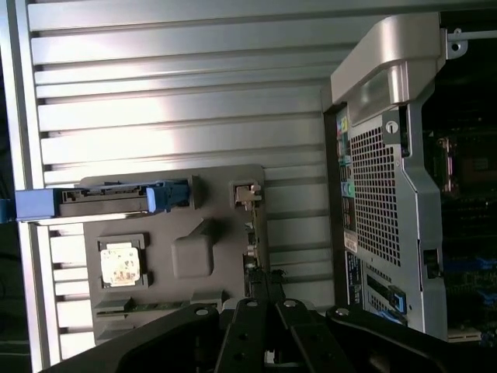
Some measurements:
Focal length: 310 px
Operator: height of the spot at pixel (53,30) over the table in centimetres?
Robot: 0.0
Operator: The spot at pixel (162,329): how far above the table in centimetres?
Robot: 28.0
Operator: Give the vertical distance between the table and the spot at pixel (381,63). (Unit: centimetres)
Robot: 15.9
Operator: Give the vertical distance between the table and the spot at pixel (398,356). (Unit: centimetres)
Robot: 28.5
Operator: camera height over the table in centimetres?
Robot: 36.9
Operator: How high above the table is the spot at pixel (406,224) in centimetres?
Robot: 15.2
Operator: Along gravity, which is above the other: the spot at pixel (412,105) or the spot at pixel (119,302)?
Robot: spot at pixel (412,105)
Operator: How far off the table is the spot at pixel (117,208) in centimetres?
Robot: 15.6
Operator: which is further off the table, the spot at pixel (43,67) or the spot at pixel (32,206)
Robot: spot at pixel (32,206)
